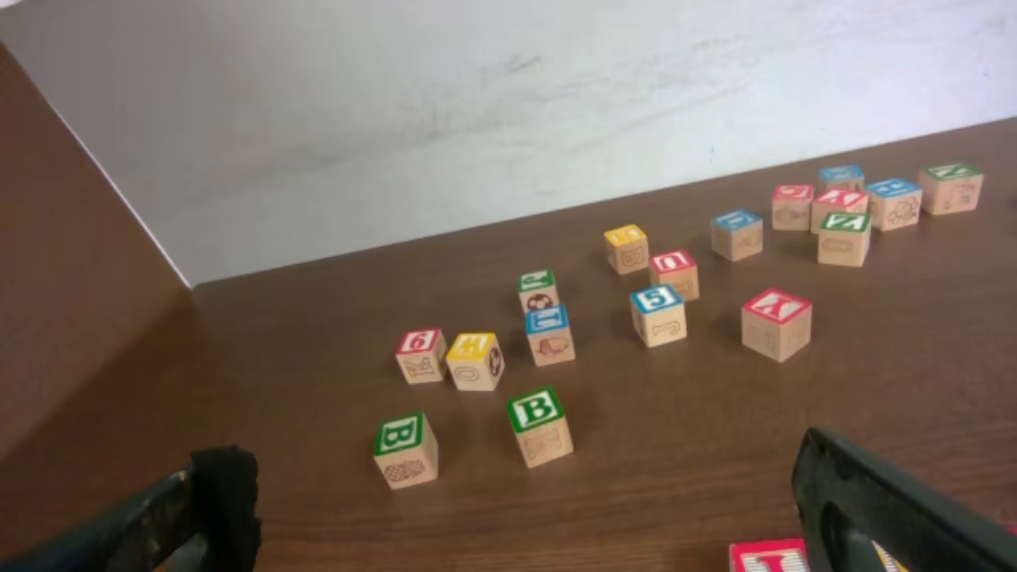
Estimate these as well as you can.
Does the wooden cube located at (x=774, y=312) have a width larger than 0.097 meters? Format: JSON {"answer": false}
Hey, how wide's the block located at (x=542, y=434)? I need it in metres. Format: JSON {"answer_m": 0.029}
